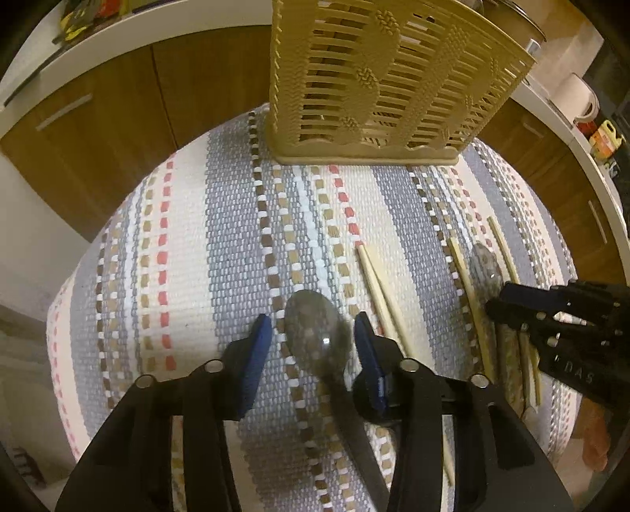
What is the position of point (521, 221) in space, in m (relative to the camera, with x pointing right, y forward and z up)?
(0.233, 0.196, 0.045)

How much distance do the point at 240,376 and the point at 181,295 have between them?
0.258 feet

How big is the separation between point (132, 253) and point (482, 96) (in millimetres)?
272

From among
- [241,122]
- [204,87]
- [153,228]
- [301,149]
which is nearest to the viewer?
[153,228]

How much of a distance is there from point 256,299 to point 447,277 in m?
0.131

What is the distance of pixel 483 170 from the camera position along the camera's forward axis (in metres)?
0.211

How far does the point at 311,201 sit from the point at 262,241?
4.3 centimetres

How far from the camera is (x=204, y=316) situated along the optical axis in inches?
4.93

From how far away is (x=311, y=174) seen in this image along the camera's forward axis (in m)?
0.169

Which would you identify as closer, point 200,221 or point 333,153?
point 200,221

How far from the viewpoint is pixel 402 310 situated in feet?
0.468

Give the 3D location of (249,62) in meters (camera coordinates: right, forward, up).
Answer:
(-0.084, 0.228, 0.258)

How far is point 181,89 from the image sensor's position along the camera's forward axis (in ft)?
0.779

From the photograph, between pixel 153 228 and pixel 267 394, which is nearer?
pixel 267 394

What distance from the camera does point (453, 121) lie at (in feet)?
0.469

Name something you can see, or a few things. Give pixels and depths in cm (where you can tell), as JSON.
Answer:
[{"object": "beige slotted utensil basket", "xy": [386, 87], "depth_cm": 11.2}, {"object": "clear spoon", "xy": [319, 335]}, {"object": "striped woven cloth", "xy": [221, 244], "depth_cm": 14.1}, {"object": "white counter", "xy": [79, 51]}]

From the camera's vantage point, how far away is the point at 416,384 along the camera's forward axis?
65mm

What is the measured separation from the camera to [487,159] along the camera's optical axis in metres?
0.222
